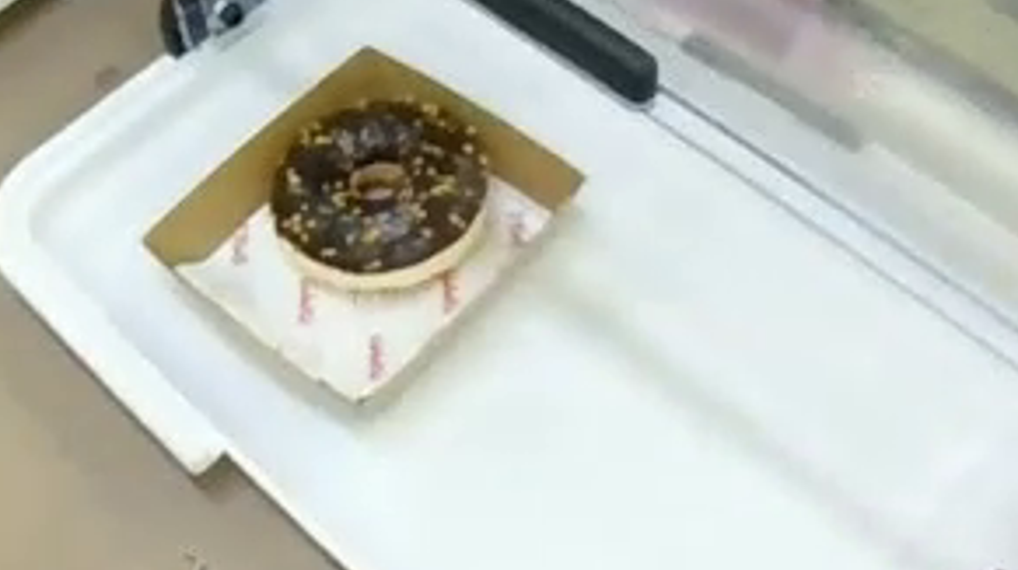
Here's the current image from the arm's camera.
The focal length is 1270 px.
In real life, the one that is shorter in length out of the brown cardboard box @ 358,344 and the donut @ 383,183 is the donut.
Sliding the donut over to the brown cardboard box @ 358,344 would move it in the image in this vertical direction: down.
